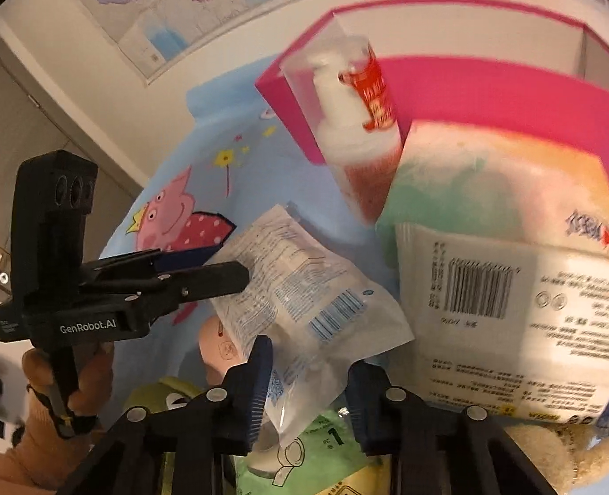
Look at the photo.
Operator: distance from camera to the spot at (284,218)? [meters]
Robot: 0.203
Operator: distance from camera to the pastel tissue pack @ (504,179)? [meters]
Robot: 0.096
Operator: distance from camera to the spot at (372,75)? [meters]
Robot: 0.109
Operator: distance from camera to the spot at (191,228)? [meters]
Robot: 0.269
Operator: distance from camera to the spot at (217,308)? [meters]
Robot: 0.174
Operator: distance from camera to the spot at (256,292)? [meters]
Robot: 0.165
